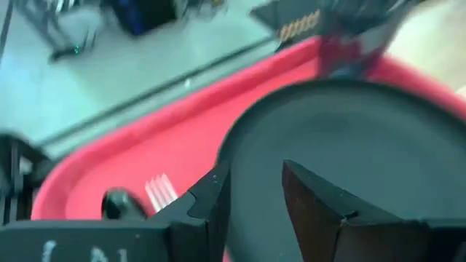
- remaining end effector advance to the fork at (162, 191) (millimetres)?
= 118
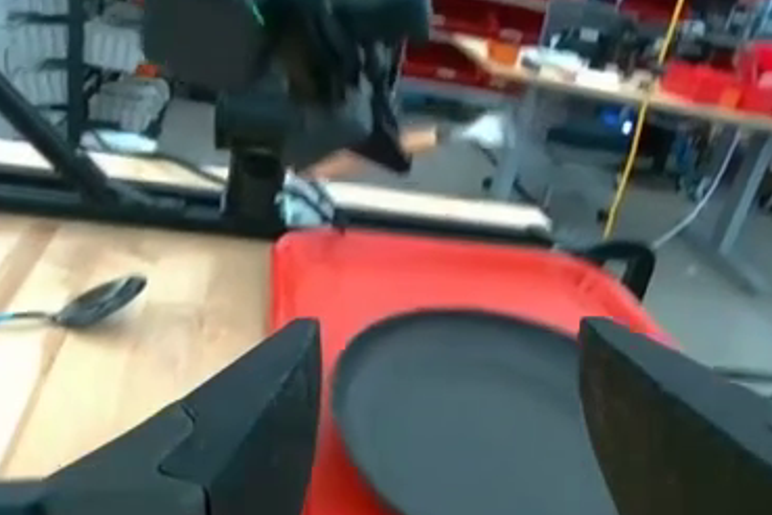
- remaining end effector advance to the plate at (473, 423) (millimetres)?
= 279
